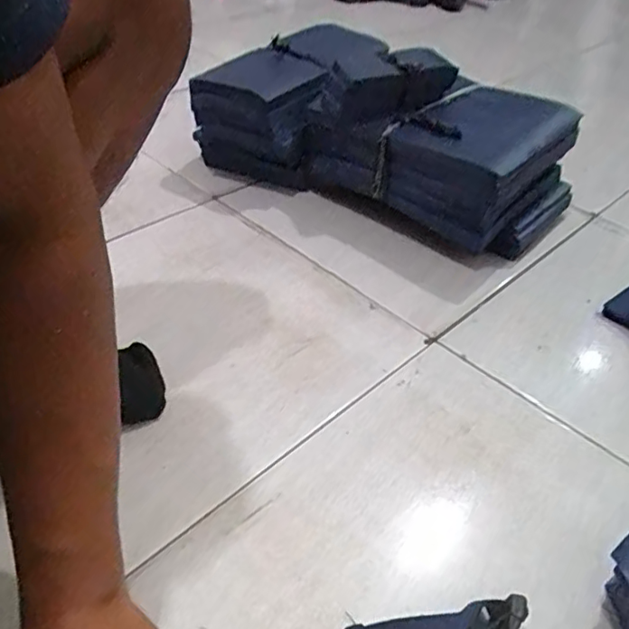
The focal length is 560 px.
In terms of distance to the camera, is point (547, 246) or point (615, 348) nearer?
point (615, 348)

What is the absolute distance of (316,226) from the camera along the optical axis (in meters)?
0.783

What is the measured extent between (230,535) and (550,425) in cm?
31.6

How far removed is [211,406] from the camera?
21.00 inches

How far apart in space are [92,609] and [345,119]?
2.010 feet

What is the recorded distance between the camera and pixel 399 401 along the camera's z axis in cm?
55.4

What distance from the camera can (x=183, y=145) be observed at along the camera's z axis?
2.823 ft

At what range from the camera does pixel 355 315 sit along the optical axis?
0.638 metres

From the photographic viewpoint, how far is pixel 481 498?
47.7 centimetres

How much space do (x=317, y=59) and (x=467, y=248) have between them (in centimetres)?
34.8

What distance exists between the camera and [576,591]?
421mm

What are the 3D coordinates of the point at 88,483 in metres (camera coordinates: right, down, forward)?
(-0.128, 0.096, 0.319)

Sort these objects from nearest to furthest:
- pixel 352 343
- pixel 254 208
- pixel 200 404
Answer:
pixel 200 404 < pixel 352 343 < pixel 254 208

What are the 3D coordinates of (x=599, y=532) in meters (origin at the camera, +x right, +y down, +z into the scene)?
(0.228, 0.175, 0.451)

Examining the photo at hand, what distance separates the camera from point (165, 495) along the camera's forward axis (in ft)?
1.510

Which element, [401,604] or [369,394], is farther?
[369,394]

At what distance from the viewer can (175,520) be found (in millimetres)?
446

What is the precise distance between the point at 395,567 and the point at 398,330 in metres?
0.264

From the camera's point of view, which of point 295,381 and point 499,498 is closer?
point 499,498

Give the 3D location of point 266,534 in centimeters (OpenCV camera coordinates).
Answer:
(-3.8, 17.4, 44.5)

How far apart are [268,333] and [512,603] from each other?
13.44 inches

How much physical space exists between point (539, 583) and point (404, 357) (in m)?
0.243

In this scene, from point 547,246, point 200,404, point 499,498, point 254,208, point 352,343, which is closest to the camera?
point 499,498
